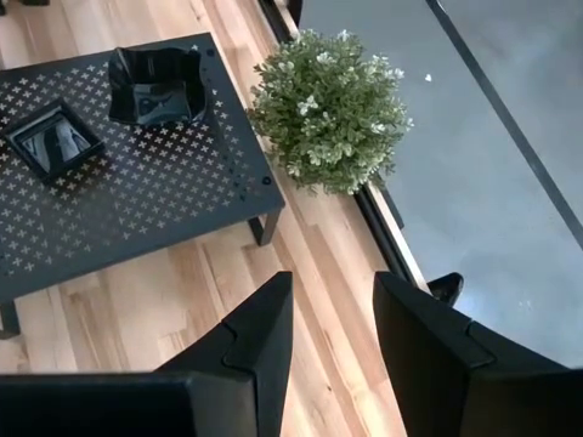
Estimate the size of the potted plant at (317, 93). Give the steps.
Real span ≈ 18.6 cm
Endpoints: (278, 52), (390, 170)
Span in the image = √((390 − 278)² + (170 − 52)²) = 163 px
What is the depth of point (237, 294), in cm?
50.7
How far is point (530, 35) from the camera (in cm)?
212.7
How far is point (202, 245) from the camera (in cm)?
52.2
